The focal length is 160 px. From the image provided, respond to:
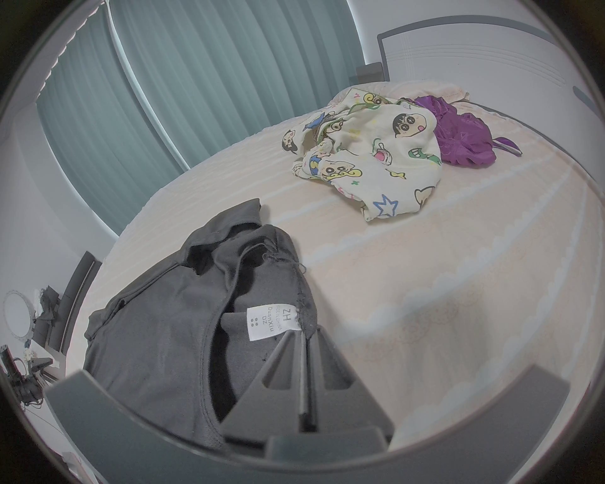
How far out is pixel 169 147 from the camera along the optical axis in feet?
3.476

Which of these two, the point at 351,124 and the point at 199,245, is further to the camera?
the point at 351,124

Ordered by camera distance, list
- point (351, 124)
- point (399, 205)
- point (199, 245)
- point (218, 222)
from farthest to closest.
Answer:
point (351, 124), point (218, 222), point (199, 245), point (399, 205)

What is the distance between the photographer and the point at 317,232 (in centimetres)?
17.9

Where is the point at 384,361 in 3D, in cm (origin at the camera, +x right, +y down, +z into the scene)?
(5.5, 7.9, 8.6)

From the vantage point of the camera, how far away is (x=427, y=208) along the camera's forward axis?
0.151 meters

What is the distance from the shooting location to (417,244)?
0.131 meters

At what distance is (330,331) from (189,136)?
5.506ft

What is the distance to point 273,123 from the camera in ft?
3.848

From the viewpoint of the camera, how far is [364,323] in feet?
0.351

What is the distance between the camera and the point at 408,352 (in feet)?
0.275

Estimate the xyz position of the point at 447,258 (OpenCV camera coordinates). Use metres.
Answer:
(0.127, 0.014, 0.112)

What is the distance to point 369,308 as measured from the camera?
113 mm

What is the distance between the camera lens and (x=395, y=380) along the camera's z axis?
76 mm

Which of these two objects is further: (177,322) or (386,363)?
(177,322)

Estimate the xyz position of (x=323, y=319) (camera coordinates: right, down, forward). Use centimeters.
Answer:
(1.7, 6.0, 11.9)

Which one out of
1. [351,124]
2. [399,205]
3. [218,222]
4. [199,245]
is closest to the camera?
[399,205]

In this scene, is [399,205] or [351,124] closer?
[399,205]

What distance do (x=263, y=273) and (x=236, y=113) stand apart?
1.479m

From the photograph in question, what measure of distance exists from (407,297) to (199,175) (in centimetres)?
84.4

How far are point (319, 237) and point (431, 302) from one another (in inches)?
4.73

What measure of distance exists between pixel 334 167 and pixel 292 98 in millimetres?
1383

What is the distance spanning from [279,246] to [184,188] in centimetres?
70.9
